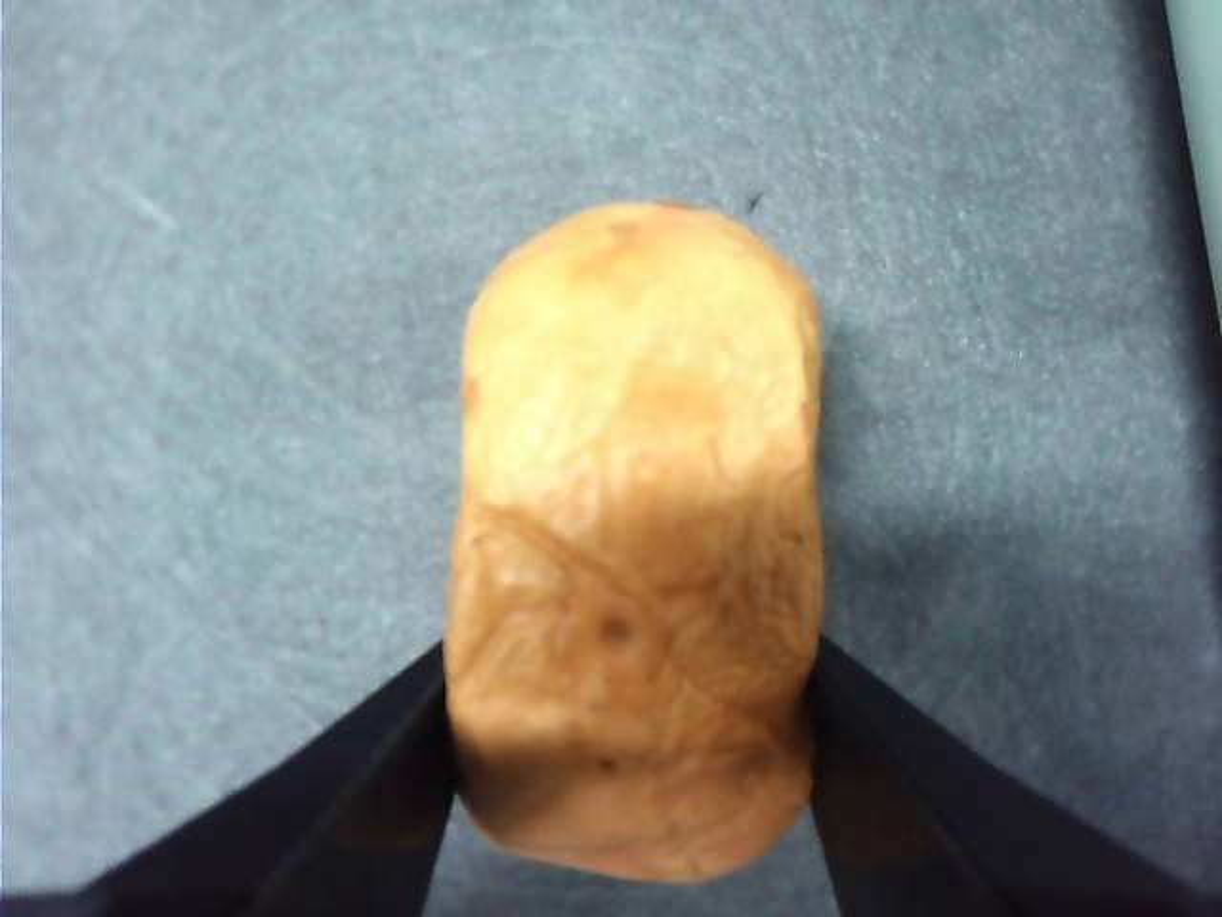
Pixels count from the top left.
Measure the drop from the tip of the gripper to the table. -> Around 2.3 cm.
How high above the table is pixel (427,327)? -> Around 0.0 cm.
